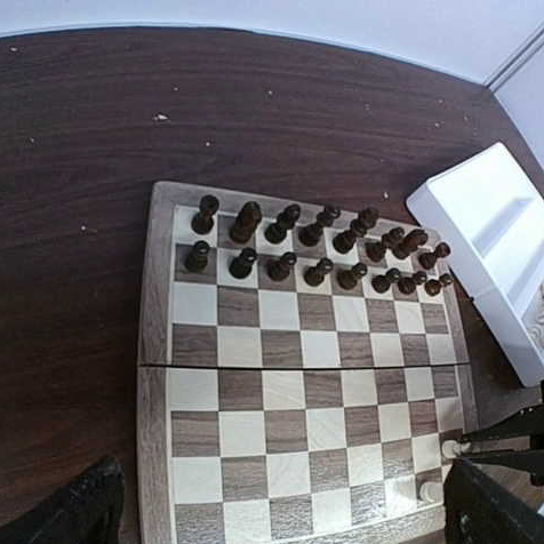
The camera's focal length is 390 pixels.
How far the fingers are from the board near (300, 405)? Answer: roughly 167 mm
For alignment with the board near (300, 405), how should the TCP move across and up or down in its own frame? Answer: right: 10 mm and down: 94 mm
